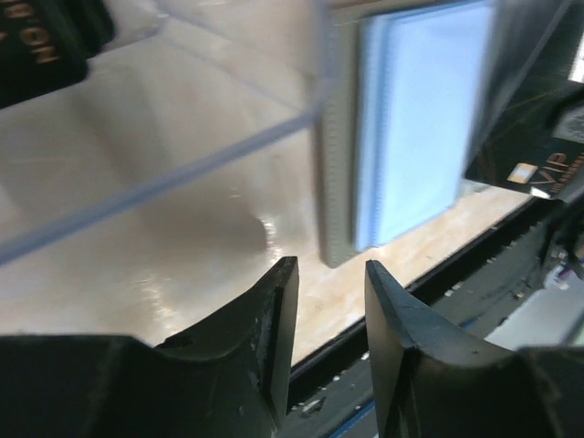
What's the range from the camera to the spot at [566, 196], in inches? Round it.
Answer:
13 inches.
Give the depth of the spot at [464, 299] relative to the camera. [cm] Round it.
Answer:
29 centimeters.
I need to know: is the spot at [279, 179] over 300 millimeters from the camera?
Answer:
No.
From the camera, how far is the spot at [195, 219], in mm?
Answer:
130 millimeters.
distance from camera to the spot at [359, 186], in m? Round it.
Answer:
0.15 meters.
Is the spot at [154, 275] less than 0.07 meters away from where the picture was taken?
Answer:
No.
